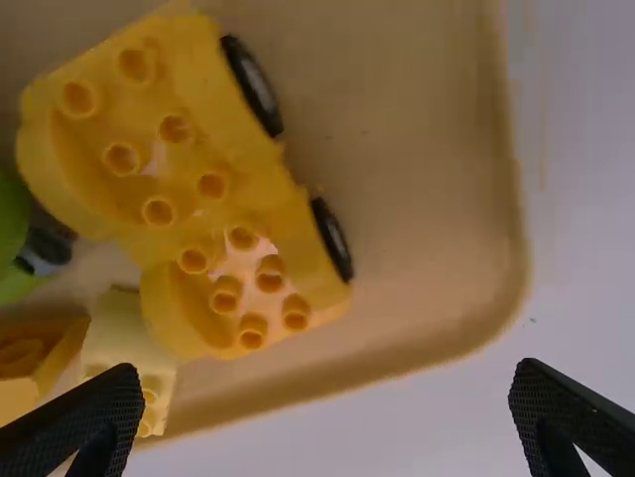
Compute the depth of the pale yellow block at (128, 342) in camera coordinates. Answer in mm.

134 mm

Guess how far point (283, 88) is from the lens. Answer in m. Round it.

0.11 m

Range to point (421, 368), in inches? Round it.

6 in

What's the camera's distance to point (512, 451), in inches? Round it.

7 in

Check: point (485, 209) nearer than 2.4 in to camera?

no

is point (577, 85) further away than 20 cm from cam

no

